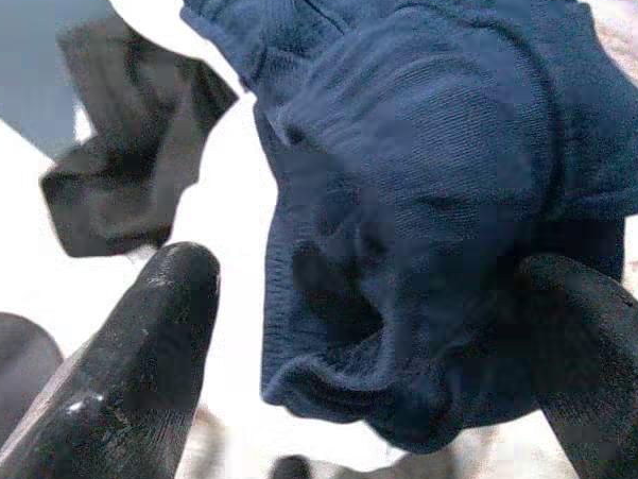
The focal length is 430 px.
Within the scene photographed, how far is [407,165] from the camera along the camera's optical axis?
76 mm

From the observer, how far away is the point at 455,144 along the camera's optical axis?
0.076m

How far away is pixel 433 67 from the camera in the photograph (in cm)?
8.2

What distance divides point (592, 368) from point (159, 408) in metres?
0.071

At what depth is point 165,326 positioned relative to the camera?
6.9 cm

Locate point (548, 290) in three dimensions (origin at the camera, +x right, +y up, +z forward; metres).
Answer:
(0.044, -0.010, 0.081)

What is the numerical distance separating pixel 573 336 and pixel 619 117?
46 millimetres

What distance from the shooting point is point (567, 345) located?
0.076 metres

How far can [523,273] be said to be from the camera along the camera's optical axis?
87 mm

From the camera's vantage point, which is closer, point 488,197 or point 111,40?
point 488,197

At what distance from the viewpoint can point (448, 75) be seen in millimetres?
81

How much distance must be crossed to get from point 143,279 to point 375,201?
4.6 centimetres

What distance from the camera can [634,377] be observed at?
60mm

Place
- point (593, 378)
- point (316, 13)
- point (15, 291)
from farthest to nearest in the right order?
point (15, 291)
point (316, 13)
point (593, 378)

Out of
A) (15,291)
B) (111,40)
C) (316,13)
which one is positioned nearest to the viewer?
(316,13)

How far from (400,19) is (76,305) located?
872mm

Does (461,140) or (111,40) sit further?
(111,40)

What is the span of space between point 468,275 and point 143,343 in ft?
0.199

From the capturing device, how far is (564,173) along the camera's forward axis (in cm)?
8.6

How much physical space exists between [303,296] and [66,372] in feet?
0.234

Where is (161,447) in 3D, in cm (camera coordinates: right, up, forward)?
(-2.6, -3.4, 7.2)

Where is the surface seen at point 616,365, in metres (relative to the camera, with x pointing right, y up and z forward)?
(0.045, -0.019, 0.064)

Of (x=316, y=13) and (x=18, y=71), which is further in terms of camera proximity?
(x=18, y=71)
